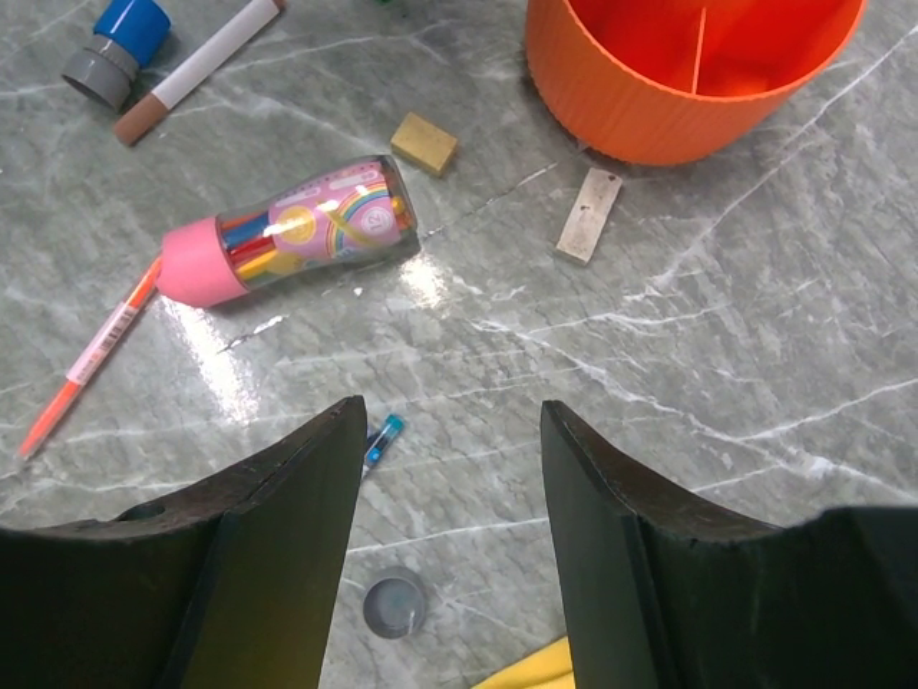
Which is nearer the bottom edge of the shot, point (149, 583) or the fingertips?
Point (149, 583).

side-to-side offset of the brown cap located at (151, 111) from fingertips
0.173 meters to the left.

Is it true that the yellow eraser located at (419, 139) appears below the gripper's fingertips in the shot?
No.

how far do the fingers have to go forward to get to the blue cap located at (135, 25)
Around 0.238 meters.

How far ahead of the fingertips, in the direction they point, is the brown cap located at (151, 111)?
Around 0.214 meters.

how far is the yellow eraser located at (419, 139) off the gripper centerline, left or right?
0.025 meters to the left.

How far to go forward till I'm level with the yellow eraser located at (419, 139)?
Around 0.207 meters.

